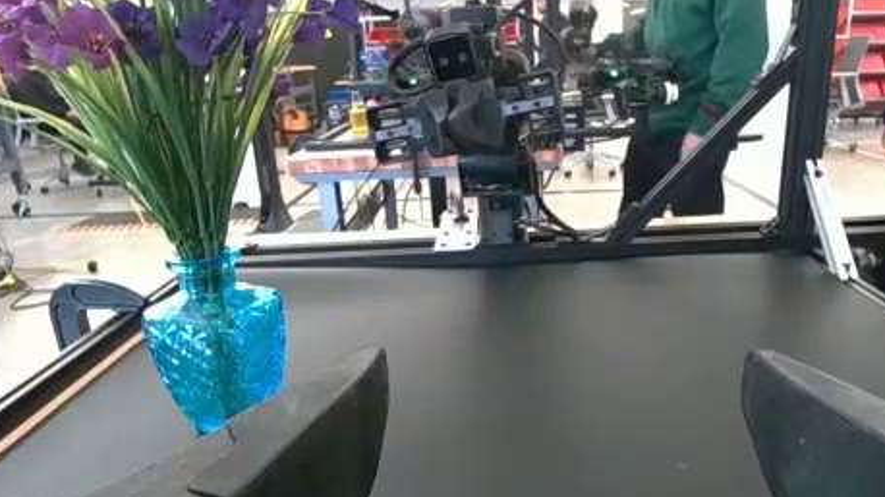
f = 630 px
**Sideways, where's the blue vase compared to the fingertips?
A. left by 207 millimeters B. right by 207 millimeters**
A

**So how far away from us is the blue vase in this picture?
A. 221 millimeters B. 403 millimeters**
B

